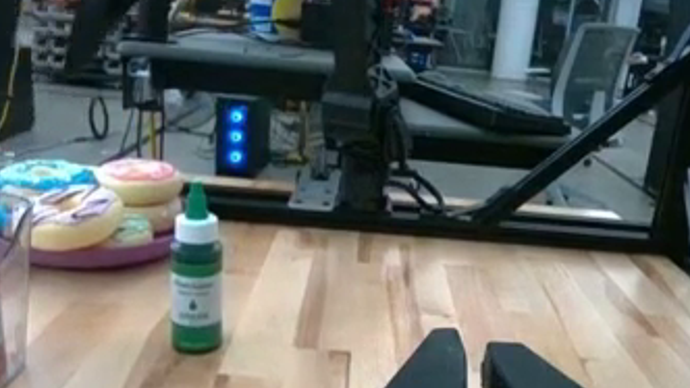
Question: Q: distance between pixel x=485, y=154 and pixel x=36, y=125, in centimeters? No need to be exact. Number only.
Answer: 376

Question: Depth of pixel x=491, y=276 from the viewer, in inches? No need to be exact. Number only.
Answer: 26

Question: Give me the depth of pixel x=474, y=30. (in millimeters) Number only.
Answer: 4624

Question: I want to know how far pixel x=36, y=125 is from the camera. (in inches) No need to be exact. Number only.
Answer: 166

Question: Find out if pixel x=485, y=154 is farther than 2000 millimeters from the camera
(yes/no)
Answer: no

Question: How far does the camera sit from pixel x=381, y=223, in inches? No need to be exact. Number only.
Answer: 30

